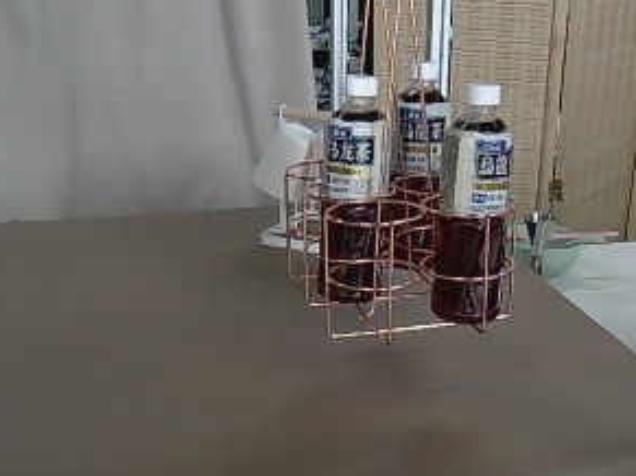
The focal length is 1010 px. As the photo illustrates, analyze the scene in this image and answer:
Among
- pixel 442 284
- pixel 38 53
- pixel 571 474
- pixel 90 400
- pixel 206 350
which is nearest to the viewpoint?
pixel 571 474

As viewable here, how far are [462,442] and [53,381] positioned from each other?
41.1 centimetres

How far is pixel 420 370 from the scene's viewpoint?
1016 mm

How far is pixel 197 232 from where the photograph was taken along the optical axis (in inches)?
57.35

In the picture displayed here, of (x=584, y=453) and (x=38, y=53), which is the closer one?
(x=584, y=453)

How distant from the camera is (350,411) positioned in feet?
3.069

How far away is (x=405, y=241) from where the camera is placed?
94.3 cm

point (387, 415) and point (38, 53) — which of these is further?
point (38, 53)

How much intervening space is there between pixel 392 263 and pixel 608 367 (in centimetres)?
26.9

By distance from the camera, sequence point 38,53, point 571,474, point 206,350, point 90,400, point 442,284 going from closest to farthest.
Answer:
point 571,474, point 442,284, point 90,400, point 206,350, point 38,53

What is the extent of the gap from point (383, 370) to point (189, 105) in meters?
1.201

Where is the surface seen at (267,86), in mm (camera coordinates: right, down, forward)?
(-100, -306, 2105)

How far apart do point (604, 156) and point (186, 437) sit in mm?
1608

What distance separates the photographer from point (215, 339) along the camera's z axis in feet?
3.591

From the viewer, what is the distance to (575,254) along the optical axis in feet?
5.087

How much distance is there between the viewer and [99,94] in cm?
206.8

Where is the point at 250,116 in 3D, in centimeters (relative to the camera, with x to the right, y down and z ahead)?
(-13.7, -24.6, 212.1)

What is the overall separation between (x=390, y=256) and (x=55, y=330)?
41.9cm

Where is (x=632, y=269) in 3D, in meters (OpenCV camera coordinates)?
(0.500, 0.049, 1.585)

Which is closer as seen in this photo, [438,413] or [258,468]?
[258,468]

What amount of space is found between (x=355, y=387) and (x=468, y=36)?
4.002 ft

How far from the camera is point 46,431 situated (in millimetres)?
907

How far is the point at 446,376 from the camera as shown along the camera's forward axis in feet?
3.294
